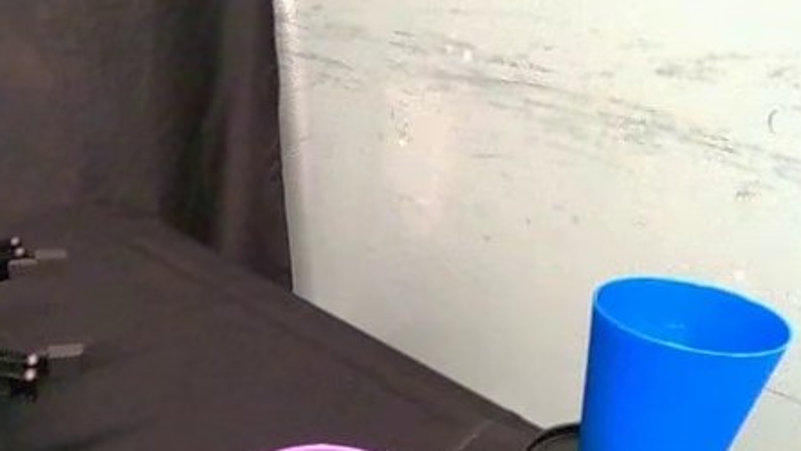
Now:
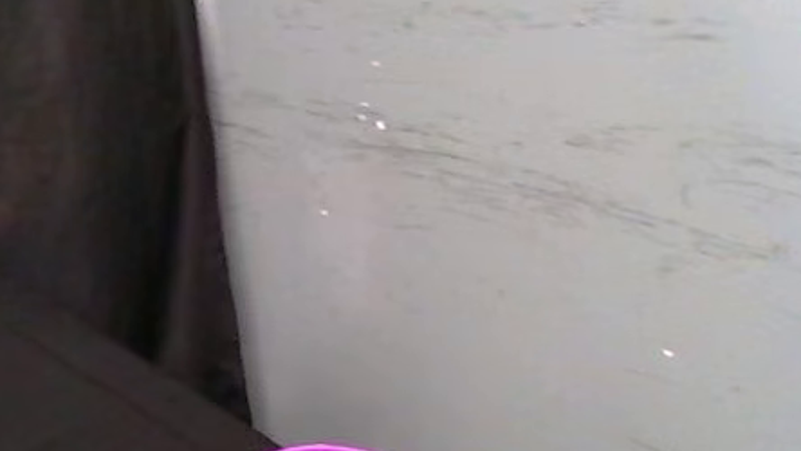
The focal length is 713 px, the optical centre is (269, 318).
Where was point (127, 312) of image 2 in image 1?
[201, 232]
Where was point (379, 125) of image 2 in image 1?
[467, 56]
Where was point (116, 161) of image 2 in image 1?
[202, 83]
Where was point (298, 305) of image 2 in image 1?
[364, 234]
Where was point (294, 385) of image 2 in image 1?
[353, 313]
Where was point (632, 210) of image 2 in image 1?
[716, 137]
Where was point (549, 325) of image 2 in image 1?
[621, 250]
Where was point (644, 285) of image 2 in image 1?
[721, 210]
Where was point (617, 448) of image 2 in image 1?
hidden
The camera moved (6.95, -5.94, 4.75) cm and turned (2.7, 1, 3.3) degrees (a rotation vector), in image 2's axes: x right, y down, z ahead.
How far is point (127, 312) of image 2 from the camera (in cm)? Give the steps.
Match in image 1: (201, 232)
Lens distortion: small
Corrected for the turn = (201, 232) rotated by (-2.7, -1, -3.3) degrees = (185, 270)
Disparity in x = 185 − 127 = 58 px
Pixels from centre = 185 − 269 = -84 px
Depth = (focal length × move right − pixels from centre × move ahead) ÷ disparity = (713 × 6.95 − (-84) × 4.75) ÷ 58 = (4955.35 − (-399)) ÷ 58 = 5354.35 ÷ 58 = 92.3 cm
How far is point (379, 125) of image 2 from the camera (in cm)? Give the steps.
Match in image 1: (467, 56)
Lens distortion: small
Corrected for the turn = (467, 56) rotated by (-2.7, -1, -3.3) degrees = (436, 84)
Disparity in x = 436 − 379 = 57 px
Pixels from centre = 436 − 269 = 167 px
Depth = (focal length × move right − pixels from centre × move ahead) ÷ disparity = (713 × 6.95 − 167 × 4.75) ÷ 57 = (4955.35 − 793.25) ÷ 57 = 4162.1 ÷ 57 = 73.0 cm
